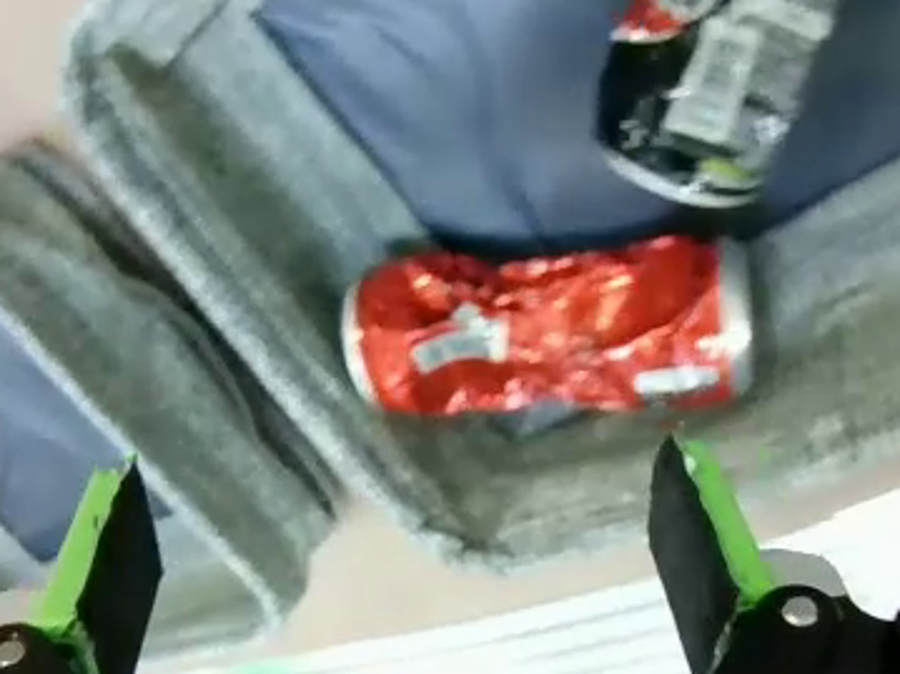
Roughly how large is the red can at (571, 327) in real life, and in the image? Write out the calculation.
Physical span: about 12.7 cm
Edge pixels: (344, 343), (751, 316)
Span in pixels = sqrt((751 - 344)^2 + (343 - 316)^2) = 408 px
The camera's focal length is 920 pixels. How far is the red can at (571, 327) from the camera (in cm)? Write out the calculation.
Distance from the camera = focal length * physical span / span in pixels = 920 * 12.7 / 408 = 28.6 cm
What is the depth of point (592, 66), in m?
0.274
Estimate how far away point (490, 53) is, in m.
0.282
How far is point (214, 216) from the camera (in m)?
0.288
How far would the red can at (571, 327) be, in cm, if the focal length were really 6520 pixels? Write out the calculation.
Distance from the camera = focal length * physical span / span in pixels = 6520 * 12.7 / 408 = 203.0 cm
